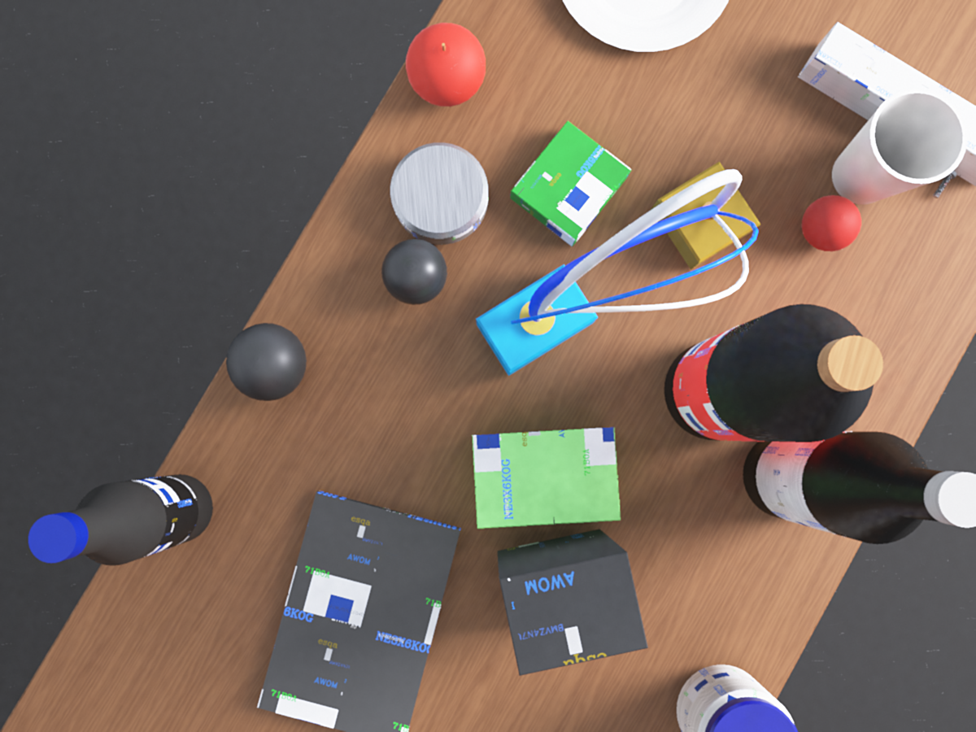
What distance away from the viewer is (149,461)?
153.2 centimetres

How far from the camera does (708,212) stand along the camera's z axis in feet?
2.286

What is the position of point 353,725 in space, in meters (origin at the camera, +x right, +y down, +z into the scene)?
(-0.115, 0.307, 0.767)

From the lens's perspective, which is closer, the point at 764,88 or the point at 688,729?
the point at 688,729

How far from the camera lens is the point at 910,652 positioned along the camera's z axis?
4.944ft

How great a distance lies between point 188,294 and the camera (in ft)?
5.097

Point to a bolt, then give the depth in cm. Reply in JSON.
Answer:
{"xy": [944, 184], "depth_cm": 80.8}

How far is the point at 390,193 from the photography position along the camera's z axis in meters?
0.783

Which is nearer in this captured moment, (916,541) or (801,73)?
(801,73)

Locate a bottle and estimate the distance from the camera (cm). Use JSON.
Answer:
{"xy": [775, 378], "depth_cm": 54.0}

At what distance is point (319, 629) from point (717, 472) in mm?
373

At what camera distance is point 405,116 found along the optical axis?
82.0cm

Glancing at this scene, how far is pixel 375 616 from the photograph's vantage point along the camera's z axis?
2.539 ft

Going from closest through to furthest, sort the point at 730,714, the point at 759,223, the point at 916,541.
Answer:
the point at 730,714 < the point at 759,223 < the point at 916,541

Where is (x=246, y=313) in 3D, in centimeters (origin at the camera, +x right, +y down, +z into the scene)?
(-41.6, -9.0, 155.1)

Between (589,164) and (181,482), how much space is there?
1.450 ft

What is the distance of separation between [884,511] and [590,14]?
1.656 ft

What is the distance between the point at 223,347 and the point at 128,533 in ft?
3.118

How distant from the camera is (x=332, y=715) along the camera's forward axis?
76.8cm
